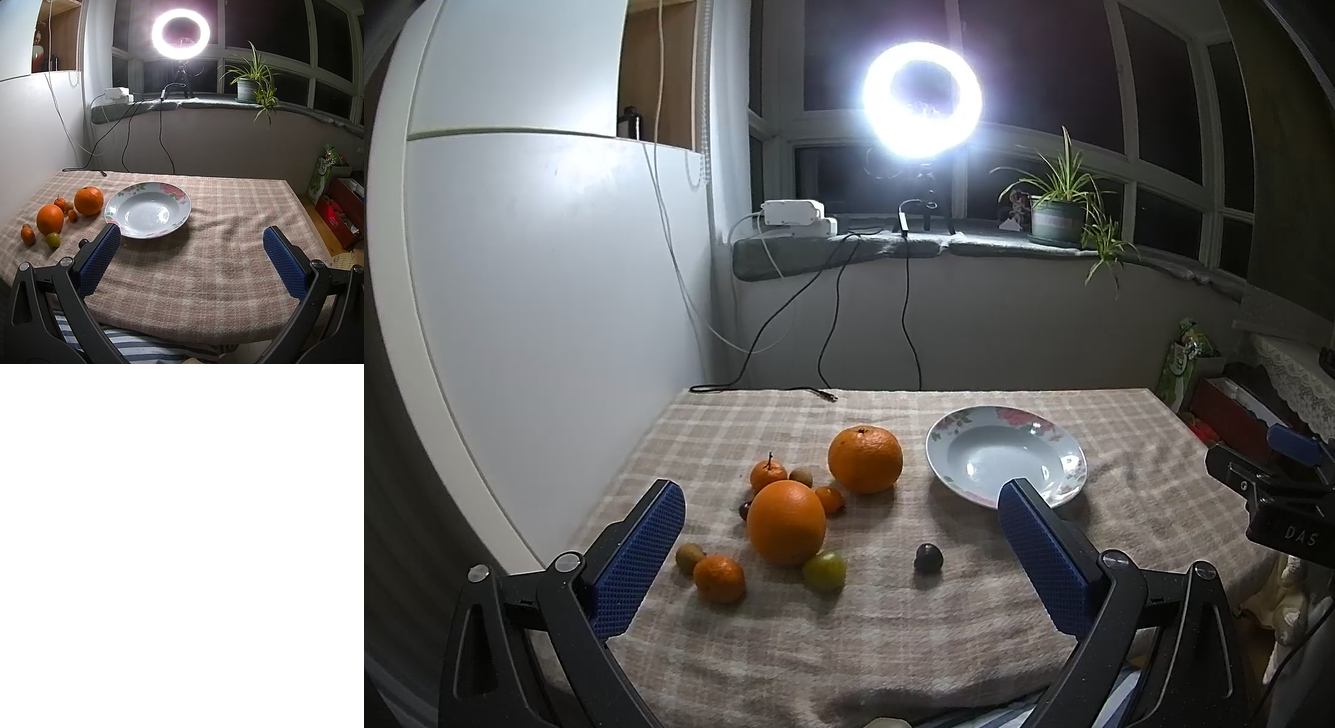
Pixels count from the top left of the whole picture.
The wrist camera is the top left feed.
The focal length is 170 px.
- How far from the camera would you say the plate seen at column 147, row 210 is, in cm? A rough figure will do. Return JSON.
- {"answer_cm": 37}
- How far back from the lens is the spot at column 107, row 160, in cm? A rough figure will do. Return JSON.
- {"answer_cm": 81}
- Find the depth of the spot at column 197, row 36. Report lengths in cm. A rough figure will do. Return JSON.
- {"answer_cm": 61}
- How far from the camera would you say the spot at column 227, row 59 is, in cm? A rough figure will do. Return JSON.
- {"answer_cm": 111}
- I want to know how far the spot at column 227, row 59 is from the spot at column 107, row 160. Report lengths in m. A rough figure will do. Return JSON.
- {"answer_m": 1.18}
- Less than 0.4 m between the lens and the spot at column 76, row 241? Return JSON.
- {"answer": true}
